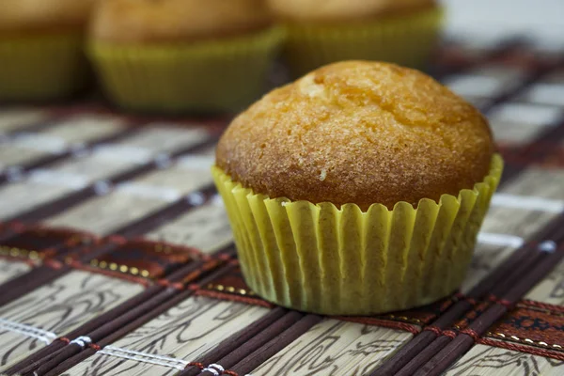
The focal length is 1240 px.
Distance (the baked cupcake at [356, 188], the yellow paper cupcake liner at [356, 247]):
0.015 metres.
the baked cupcake at [356, 188] est. width:
0.068 metres.
